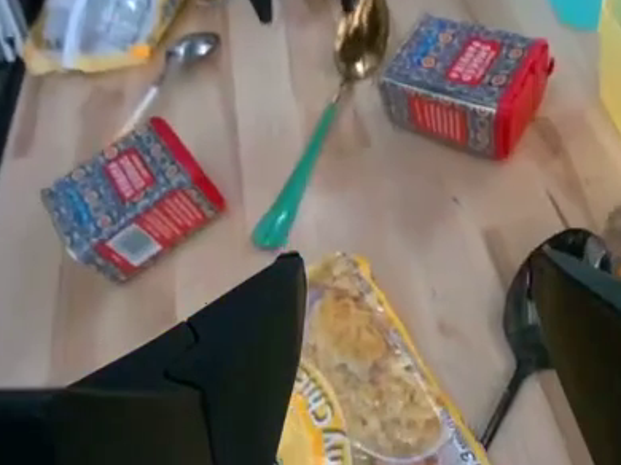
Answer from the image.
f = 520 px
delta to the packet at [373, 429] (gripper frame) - Left by 14 mm, down by 104 mm and forward by 63 mm
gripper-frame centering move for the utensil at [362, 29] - Left by 24 mm and up by 35 mm
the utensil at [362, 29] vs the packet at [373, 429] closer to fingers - The packet
